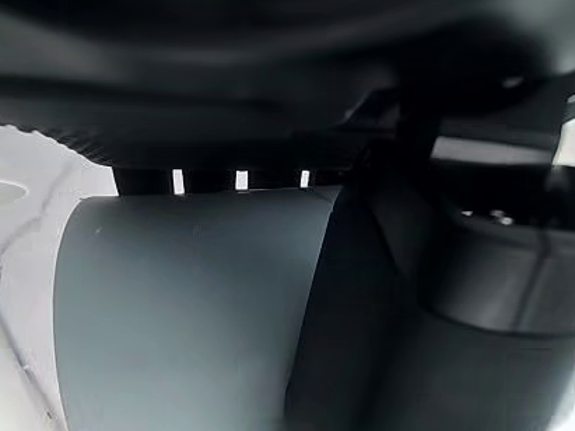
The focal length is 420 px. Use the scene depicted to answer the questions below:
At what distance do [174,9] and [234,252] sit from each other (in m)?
0.050

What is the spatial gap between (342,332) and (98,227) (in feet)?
0.189

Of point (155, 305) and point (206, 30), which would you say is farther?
point (155, 305)

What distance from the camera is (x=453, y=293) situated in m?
0.050

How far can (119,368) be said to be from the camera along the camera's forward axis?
0.255 ft

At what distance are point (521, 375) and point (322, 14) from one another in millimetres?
49

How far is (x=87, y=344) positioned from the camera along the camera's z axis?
0.257ft

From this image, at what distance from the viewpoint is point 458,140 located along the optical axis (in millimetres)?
55

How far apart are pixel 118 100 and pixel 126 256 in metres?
0.041

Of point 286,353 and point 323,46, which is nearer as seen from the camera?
point 323,46

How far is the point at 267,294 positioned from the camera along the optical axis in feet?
0.272

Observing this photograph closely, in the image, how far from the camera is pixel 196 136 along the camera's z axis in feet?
0.211

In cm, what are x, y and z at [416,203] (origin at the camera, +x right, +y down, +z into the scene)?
(1.5, -0.1, 5.2)

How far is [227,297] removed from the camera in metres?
0.082

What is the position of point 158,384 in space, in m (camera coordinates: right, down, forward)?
(-0.025, 0.033, 0.078)

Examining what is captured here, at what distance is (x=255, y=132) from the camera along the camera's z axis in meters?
0.063

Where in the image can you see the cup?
(181, 336)
